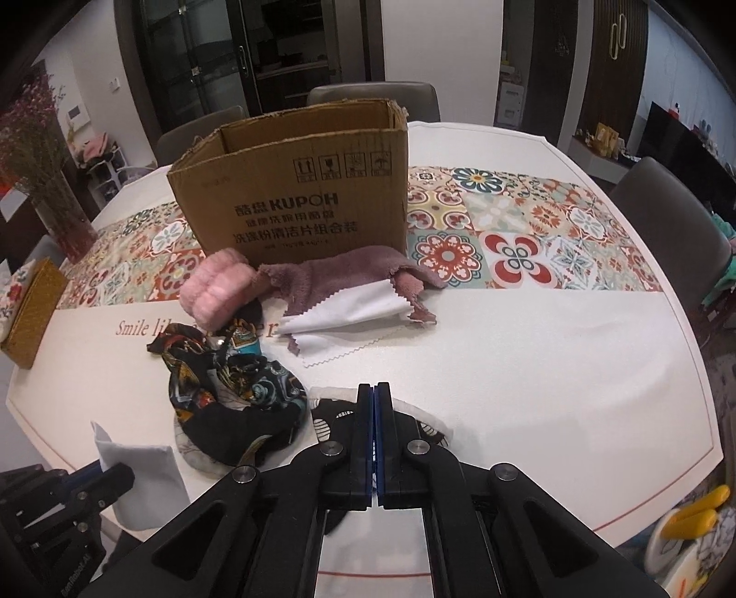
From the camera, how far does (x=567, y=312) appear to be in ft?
0.87

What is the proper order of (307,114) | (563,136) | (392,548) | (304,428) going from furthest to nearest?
(563,136) > (307,114) > (304,428) > (392,548)

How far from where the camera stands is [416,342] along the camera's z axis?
25.9 cm

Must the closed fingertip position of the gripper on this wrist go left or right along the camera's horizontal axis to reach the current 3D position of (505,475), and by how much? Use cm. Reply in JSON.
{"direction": "right", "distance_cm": 3.4}

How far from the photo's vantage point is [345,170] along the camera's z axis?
217mm

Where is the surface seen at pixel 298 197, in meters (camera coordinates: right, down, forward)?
(-0.067, -0.110, 0.237)

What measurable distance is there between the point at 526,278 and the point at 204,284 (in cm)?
34.9

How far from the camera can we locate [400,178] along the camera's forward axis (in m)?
0.23

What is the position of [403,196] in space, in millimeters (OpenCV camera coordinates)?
(29, -110, 242)

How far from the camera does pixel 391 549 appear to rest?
0.519 feet

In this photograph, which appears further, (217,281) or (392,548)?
(217,281)

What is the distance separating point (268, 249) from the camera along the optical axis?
0.29 m

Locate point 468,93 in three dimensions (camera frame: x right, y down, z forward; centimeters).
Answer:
(51.0, -118.2, 108.7)

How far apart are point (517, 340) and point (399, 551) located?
217mm

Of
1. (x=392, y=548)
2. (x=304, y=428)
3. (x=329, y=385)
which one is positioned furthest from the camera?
(x=329, y=385)

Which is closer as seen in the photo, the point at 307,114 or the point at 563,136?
the point at 307,114

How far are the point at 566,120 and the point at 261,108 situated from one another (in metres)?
2.63

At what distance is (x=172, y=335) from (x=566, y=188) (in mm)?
686

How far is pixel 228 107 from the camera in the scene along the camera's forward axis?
1242 mm

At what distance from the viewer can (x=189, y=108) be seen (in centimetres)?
118.5

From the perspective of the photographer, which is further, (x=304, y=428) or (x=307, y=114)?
(x=307, y=114)

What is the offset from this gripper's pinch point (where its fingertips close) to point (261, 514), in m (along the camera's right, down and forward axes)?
(-0.029, 0.013, -0.075)

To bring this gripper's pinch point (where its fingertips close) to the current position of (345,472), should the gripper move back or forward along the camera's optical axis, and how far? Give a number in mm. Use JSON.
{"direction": "back", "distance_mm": 59}

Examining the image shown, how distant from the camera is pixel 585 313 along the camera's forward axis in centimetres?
26.3

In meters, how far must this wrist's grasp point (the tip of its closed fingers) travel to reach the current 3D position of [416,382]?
0.12

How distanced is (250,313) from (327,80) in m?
3.50

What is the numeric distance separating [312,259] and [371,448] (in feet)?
0.84
